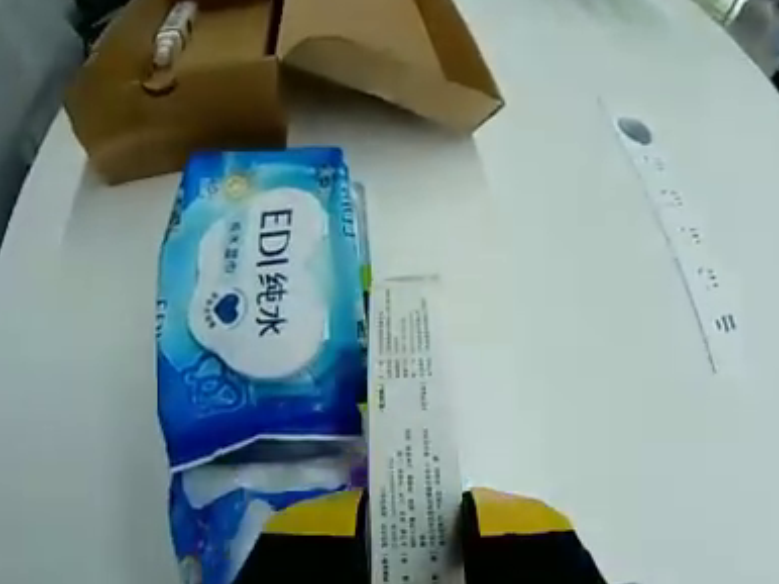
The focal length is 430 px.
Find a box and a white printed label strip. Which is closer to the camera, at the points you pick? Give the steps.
Box: pixel (368, 21), depth ≈ 30.8 cm
White printed label strip: pixel (418, 574), depth ≈ 9.8 cm
Comparison: 9.8 < 30.8
Answer: white printed label strip
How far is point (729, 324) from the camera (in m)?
0.284
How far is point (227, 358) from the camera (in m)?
0.188
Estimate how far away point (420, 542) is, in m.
0.103
